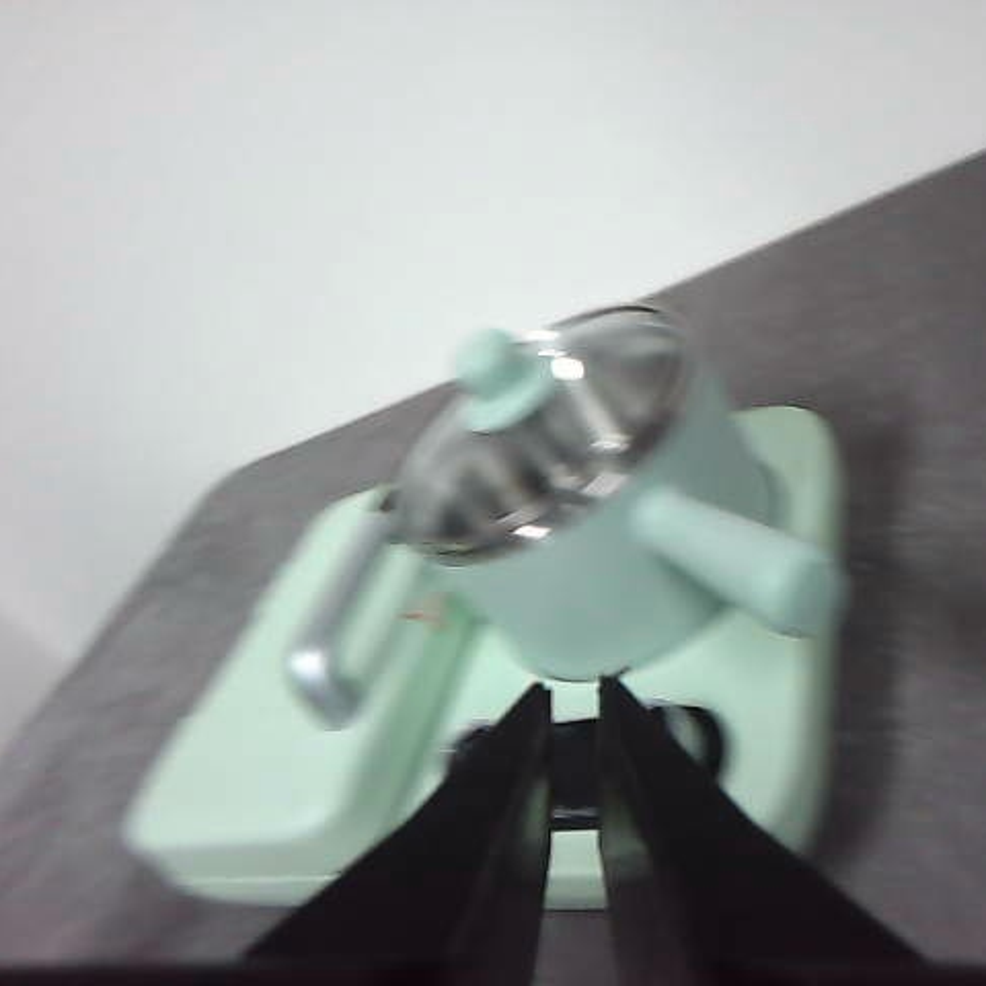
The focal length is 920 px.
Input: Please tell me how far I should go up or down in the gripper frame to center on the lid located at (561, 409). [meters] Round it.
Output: down by 0.04 meters
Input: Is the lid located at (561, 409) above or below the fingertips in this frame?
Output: above
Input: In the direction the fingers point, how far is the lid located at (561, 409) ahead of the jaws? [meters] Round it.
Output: 0.29 meters
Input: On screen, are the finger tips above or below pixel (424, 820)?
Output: above
